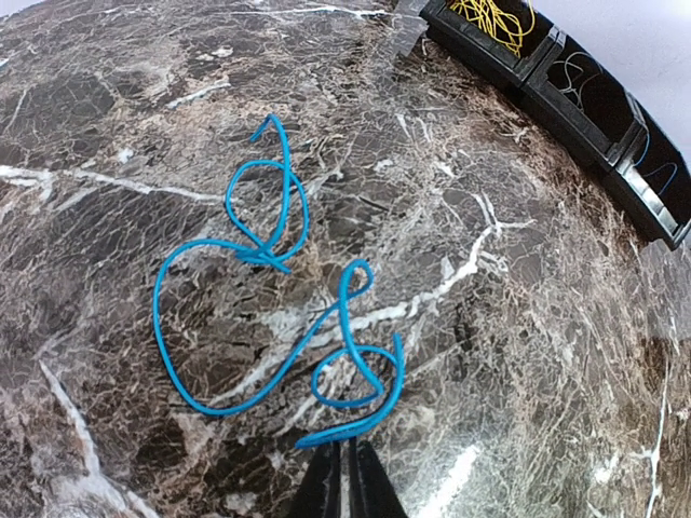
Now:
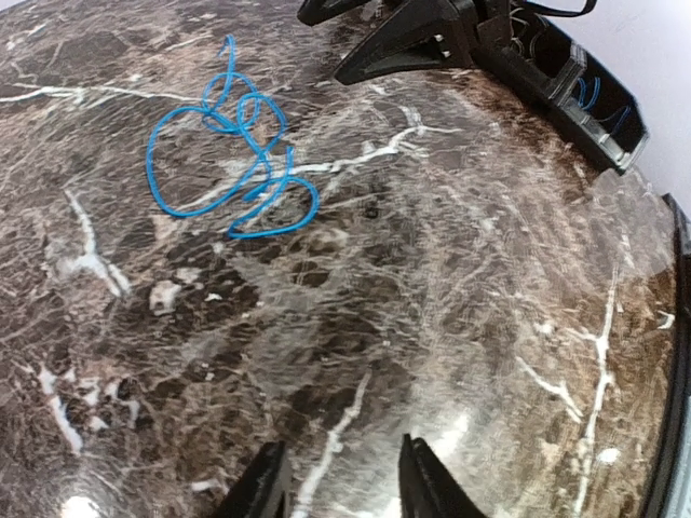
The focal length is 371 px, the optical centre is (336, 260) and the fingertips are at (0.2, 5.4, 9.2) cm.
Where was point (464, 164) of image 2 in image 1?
[544, 272]
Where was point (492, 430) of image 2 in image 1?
out of view
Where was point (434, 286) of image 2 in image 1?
[522, 453]
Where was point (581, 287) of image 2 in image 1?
[642, 400]
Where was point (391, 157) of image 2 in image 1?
[474, 278]
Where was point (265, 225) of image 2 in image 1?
[336, 417]
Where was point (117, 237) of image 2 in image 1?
[129, 451]
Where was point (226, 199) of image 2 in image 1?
[278, 381]
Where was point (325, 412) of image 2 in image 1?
out of view
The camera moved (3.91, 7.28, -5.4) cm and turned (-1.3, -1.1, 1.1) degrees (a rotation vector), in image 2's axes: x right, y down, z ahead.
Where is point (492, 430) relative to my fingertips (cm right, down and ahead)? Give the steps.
Same point in image 1: out of view, so can't triangulate
Estimated depth ≈ 17.0 cm
Right of the camera ≈ 8.3 cm
Down from the camera ≈ 8.9 cm
From the fingertips = (right, down, depth) - fingertips = (8.3, 8.9, 17.0) - (0.2, 5.4, 9.2) = (8.1, 3.5, 7.8) cm
Is that point where the fingertips would close? no
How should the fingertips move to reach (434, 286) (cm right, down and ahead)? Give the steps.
Same point in image 1: (522, 453)
Lens distortion: too large to triangulate
Estimated depth ≈ 20.0 cm
Right of the camera = (x - centre x) * depth / focal length = (434 - 336) * 20.0 / 371 = 5.3 cm
Down from the camera = (y - centre y) * depth / focal length = (286 - 260) * 20.0 / 371 = 1.4 cm
From the fingertips = (right, down, depth) - fingertips = (5.3, 1.4, 20.0) - (0.2, 5.4, 9.2) = (5.1, -4.0, 10.8) cm
Is that point where the fingertips would close? no
